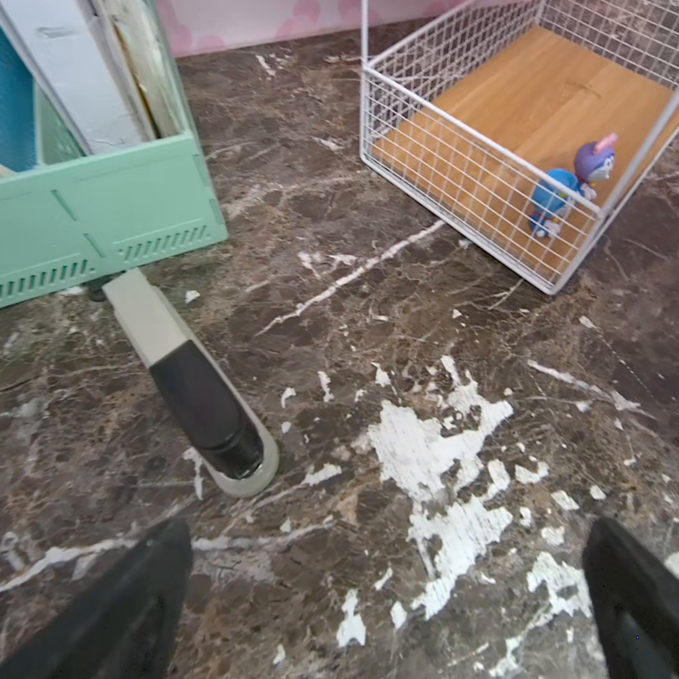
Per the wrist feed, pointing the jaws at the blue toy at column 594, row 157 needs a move up.
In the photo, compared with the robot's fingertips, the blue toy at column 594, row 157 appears higher.
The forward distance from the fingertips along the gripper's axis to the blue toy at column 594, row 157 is 27.0cm.
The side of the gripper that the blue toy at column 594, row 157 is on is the right.
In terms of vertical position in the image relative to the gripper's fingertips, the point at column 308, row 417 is further up.
